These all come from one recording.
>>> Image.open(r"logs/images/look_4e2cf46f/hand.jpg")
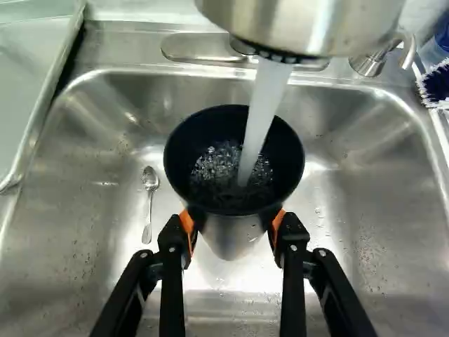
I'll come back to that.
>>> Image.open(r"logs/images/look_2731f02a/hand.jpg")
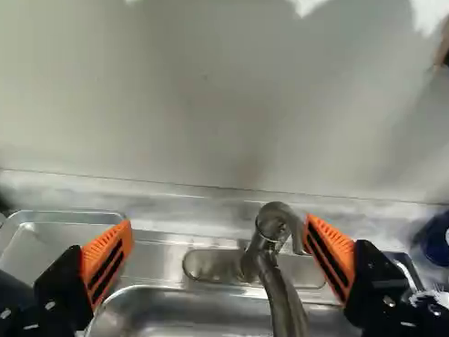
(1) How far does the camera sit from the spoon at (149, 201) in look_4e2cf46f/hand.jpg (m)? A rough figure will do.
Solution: 0.39 meters.
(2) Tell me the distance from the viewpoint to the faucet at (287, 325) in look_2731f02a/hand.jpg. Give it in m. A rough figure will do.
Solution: 0.18 meters.
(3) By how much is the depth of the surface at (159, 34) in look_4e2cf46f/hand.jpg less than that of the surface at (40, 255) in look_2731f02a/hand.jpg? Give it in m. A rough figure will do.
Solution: 0.12 meters.
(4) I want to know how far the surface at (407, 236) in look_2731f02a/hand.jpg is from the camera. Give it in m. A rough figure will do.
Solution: 0.44 meters.
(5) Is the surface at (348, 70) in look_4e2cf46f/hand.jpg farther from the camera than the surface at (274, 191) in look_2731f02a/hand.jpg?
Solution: No.
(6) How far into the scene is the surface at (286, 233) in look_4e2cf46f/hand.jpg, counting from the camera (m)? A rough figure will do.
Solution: 0.13 meters.
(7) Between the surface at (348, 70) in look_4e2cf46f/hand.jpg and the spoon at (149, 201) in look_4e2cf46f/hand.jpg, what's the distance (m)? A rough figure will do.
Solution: 0.46 meters.
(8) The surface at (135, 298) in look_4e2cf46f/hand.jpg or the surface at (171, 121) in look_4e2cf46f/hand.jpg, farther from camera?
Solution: The surface at (171, 121) in look_4e2cf46f/hand.jpg.
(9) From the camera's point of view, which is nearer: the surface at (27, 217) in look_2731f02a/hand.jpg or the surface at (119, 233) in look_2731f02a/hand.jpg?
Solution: The surface at (119, 233) in look_2731f02a/hand.jpg.
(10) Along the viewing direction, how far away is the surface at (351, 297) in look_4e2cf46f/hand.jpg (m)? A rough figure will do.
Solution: 0.09 meters.
